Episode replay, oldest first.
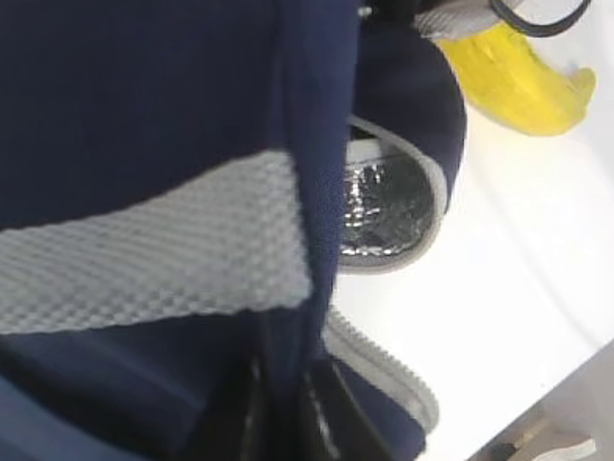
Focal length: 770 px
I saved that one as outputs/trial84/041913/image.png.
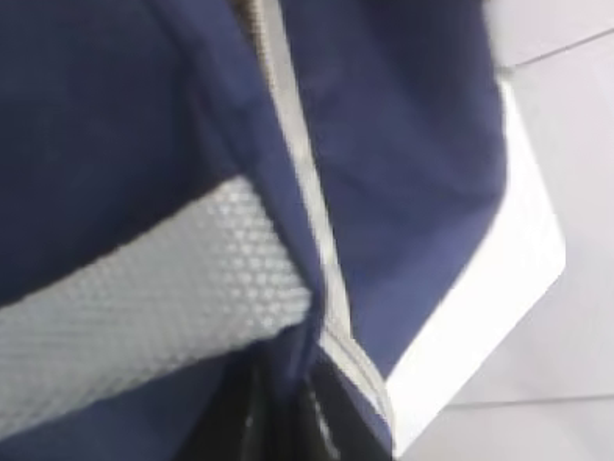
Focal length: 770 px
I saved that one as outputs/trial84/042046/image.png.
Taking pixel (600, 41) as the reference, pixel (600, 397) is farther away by 12.7 cm.
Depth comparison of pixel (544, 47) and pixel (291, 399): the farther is pixel (544, 47).
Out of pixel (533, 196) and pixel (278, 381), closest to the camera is pixel (278, 381).
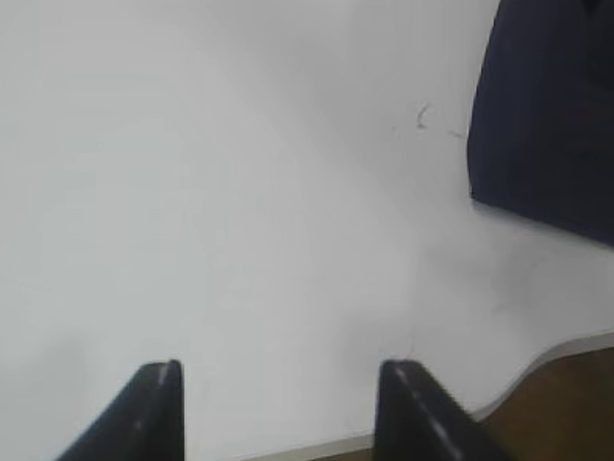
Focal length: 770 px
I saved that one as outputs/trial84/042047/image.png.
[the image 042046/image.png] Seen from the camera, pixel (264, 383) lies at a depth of 10.7 cm.
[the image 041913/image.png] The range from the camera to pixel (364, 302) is 35.8 cm.
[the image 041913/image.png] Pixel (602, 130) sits 47.3 cm from the camera.
